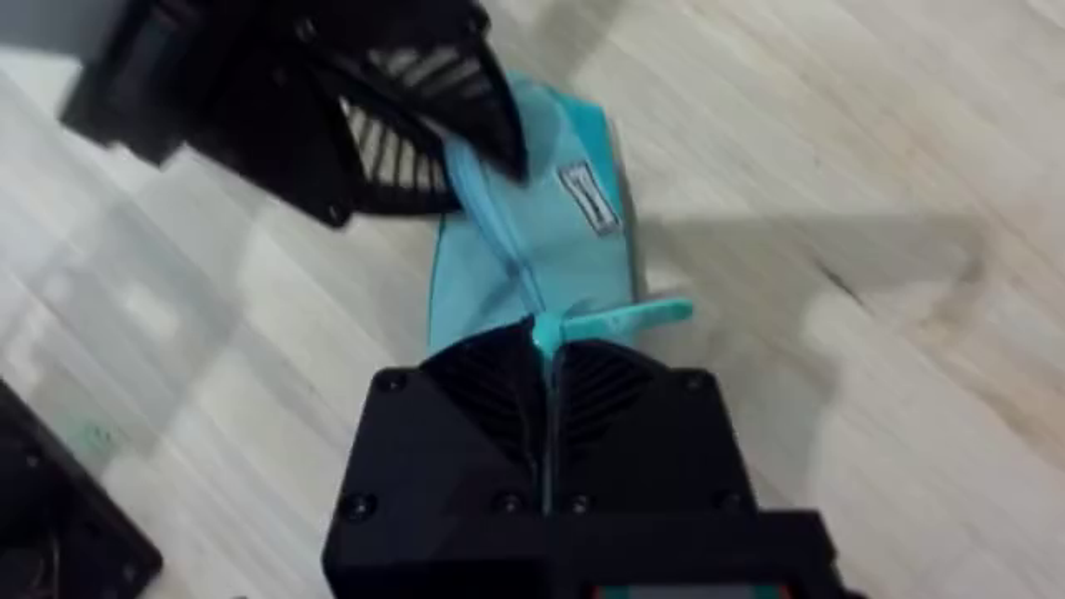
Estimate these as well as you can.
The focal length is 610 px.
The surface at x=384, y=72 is 12.8 cm above the table.
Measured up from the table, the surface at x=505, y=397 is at 18.7 cm.
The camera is 30.5 cm above the table.
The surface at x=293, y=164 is 13.1 cm above the table.
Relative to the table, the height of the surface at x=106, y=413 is 0.0 cm.
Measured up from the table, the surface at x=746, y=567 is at 22.7 cm.
